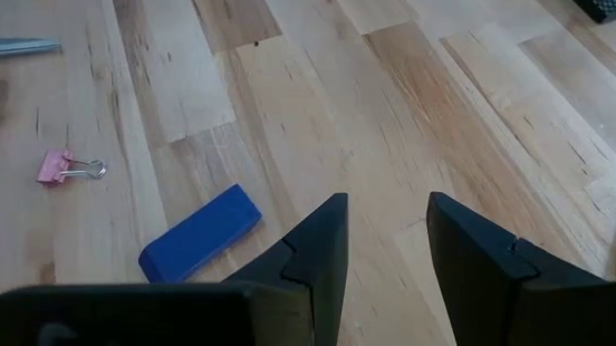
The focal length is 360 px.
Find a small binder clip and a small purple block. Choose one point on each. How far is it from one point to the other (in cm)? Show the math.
Small binder clip: pixel (58, 160), depth ~ 16.6 cm
Small purple block: pixel (220, 223), depth ~ 15.4 cm
Gap in the image plane ~ 8.4 cm
Depth gap = 16.6 - 15.4 = 1.2 cm
Total distance = sqrt(gap in the image plane**2 + depth gap**2) = sqrt(8.4**2 + 1.2**2) = 8.5 cm
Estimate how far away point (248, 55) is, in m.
0.211
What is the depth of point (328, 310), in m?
0.070
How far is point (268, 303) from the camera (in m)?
0.036
